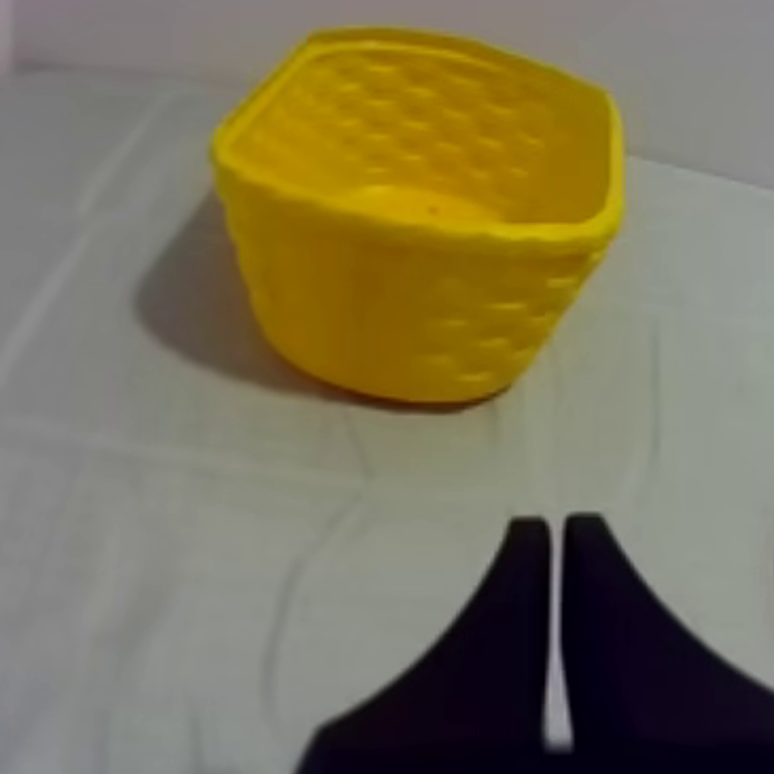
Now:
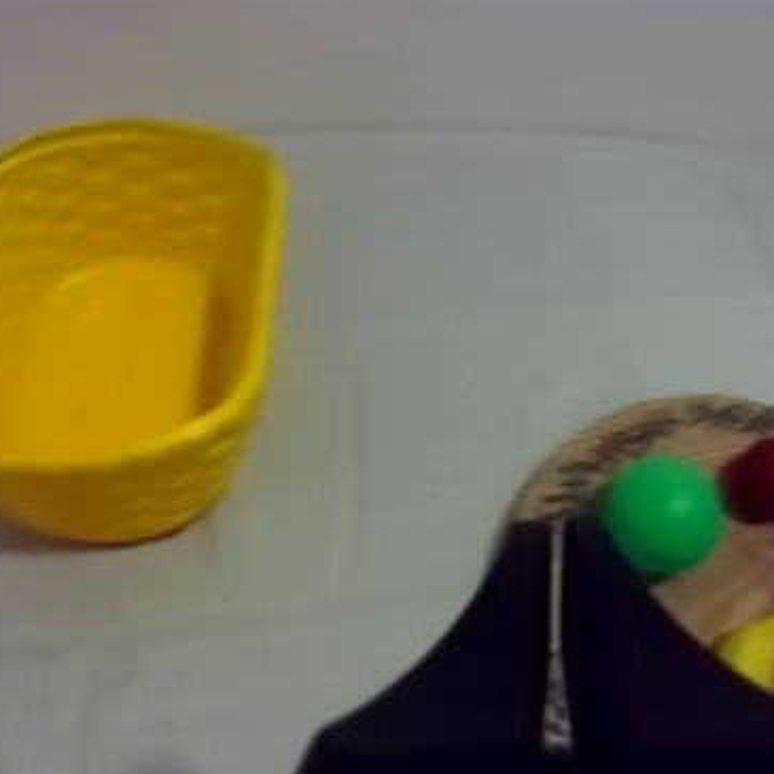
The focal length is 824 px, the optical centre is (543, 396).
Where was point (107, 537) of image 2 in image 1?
[384, 383]
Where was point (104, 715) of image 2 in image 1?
[330, 562]
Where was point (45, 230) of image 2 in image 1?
[360, 129]
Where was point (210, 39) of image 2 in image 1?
[528, 35]
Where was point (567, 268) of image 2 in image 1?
out of view
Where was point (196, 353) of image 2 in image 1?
hidden
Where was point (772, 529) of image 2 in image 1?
out of view
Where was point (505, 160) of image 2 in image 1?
out of view
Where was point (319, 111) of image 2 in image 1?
hidden
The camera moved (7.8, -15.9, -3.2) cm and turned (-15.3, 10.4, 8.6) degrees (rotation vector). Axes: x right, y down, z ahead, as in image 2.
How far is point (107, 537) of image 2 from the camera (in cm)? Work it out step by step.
Match in image 1: (384, 383)
Lens distortion: too large to triangulate
Depth by eye ≈ 37.6 cm
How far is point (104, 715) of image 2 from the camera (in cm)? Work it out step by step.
Match in image 1: (330, 562)
Lens distortion: too large to triangulate
Depth by eye ≈ 34.2 cm
